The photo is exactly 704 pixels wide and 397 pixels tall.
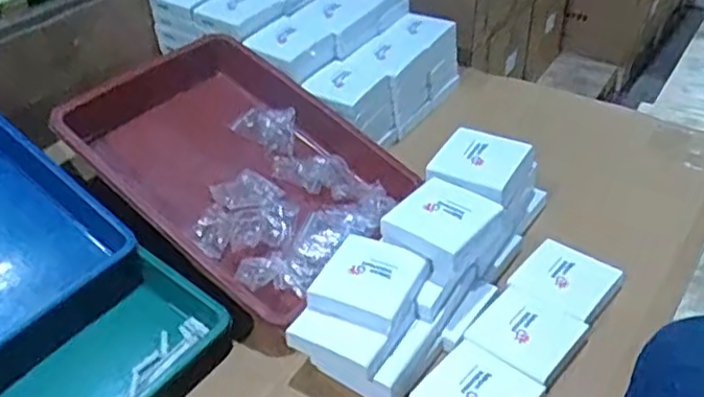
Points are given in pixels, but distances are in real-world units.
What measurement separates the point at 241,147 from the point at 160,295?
0.202 metres

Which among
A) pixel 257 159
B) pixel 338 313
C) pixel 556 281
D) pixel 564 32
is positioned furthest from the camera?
pixel 564 32

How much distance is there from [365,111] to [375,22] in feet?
0.454

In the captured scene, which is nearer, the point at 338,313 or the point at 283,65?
the point at 338,313

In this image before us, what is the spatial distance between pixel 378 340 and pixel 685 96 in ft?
6.576

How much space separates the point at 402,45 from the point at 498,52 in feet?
3.120

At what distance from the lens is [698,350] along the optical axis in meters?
0.549

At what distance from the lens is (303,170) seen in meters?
0.793

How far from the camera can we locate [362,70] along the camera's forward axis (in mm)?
858

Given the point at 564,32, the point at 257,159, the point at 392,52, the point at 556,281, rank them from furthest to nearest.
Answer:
the point at 564,32 → the point at 392,52 → the point at 257,159 → the point at 556,281

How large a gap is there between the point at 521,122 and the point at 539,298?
17.89 inches

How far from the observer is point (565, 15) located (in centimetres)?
210.3

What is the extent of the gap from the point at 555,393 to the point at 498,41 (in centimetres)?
129.4

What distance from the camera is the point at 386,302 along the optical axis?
587mm

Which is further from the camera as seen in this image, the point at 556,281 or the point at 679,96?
the point at 679,96

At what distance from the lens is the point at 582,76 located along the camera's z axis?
2199mm

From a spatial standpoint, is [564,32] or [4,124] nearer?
[4,124]

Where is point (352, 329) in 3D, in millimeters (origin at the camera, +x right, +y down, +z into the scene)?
(0, 114, 590)

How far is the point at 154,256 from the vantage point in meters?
0.673

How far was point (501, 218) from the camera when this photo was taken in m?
0.664

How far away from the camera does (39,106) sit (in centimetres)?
78.5

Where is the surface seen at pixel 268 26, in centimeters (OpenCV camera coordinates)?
(-10.5, -21.7, 85.7)

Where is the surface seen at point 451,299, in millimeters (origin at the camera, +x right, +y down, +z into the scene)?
(96, 97, 651)
